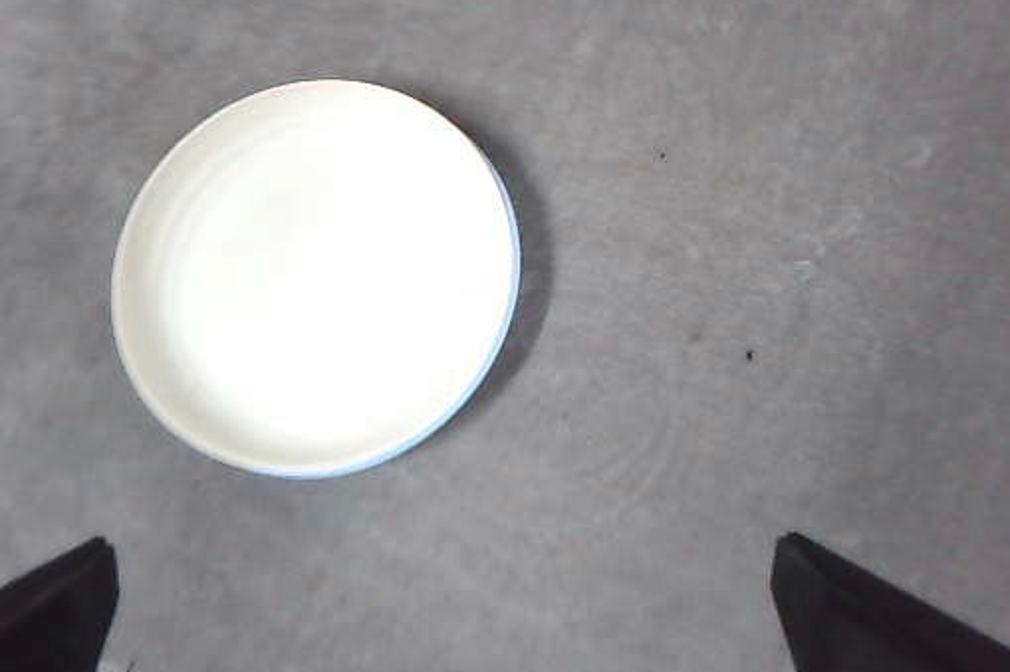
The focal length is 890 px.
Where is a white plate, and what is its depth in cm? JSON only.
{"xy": [316, 272], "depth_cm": 45.7}
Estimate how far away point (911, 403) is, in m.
0.374
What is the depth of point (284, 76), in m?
0.511
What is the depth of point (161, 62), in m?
0.537
